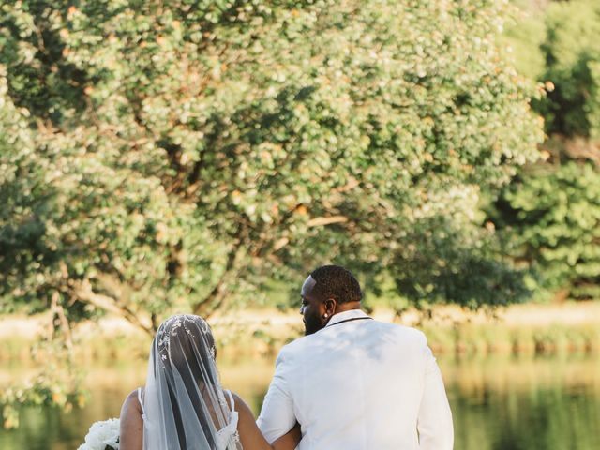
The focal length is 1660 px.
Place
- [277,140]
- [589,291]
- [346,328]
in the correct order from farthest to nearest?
[589,291] > [277,140] > [346,328]

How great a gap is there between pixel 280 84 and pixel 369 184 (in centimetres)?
189

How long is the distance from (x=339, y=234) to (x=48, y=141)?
3.38 metres

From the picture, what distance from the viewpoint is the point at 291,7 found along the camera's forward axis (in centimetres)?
1460

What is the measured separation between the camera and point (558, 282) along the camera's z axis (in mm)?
53729

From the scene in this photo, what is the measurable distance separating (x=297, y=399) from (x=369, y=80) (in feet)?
28.0

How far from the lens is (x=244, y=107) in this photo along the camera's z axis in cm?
1415

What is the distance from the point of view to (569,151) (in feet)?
175

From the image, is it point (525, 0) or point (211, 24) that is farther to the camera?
point (525, 0)

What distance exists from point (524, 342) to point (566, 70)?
11863mm

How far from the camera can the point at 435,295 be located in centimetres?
1658

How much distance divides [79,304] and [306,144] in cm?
471

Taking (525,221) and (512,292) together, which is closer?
(512,292)

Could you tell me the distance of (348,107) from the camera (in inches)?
532

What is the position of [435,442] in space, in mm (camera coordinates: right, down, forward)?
(476, 763, 5837)

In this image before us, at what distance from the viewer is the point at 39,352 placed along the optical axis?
1625cm

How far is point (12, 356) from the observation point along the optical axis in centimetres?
4382

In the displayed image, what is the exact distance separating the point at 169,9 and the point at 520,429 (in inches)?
639

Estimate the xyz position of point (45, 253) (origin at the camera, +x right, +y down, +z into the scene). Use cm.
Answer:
(-230, 26, 1498)

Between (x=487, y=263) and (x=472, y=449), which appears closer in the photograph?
(x=487, y=263)

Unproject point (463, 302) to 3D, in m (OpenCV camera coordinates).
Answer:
(1.62, 0.76, 16.41)

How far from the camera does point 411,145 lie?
47.2 feet

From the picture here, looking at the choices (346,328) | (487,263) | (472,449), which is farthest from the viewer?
(472,449)
